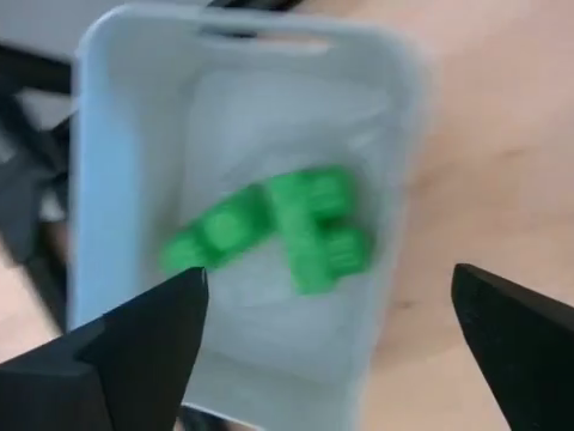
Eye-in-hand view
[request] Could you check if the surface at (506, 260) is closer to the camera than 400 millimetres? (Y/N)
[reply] Y
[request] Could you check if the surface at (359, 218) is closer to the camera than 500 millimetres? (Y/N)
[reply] Y
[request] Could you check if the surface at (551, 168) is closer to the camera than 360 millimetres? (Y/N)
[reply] Y
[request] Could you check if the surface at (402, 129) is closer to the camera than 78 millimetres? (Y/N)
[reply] N
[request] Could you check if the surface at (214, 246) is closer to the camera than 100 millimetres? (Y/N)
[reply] N
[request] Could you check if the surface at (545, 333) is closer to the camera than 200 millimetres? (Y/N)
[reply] Y
